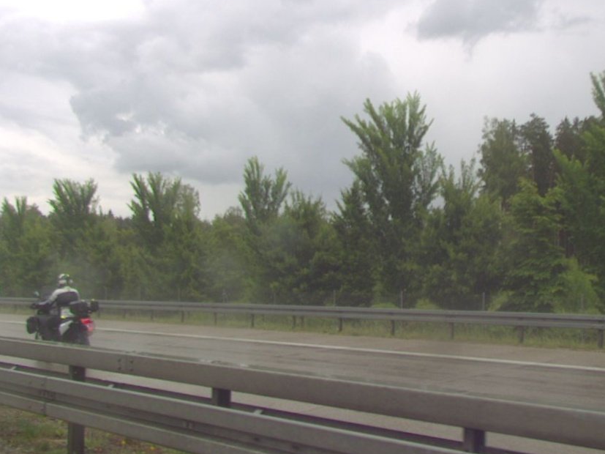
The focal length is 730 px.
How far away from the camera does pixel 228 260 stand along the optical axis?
30.7 metres

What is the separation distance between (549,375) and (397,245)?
12.4 m

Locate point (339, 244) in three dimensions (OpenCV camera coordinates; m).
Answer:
(1.37, 0.62, 26.33)

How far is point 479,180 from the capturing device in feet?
73.7

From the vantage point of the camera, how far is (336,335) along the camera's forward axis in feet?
67.7

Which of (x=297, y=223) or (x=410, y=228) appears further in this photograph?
(x=297, y=223)

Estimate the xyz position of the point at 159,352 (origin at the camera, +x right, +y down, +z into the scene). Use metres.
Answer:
(-2.29, 1.99, 12.06)

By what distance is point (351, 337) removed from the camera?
20.2 meters

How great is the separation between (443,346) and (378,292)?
8.59 metres

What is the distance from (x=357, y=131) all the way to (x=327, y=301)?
6.01 metres

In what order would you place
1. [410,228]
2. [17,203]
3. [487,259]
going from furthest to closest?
1. [17,203]
2. [410,228]
3. [487,259]

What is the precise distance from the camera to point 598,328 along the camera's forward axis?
1531cm

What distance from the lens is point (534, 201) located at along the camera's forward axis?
20.5 metres

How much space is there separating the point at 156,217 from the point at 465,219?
55.5 feet

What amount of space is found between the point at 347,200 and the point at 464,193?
574cm

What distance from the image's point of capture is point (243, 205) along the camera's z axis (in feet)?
94.7

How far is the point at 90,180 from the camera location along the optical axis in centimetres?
3998

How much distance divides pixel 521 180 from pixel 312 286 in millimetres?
9334

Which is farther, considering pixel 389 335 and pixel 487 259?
pixel 487 259

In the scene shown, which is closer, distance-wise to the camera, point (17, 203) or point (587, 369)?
point (587, 369)

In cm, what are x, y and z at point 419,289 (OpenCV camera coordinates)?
(385, 200, 2363)

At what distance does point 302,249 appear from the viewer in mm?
26674

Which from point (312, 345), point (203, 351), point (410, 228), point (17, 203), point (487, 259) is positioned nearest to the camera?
point (203, 351)
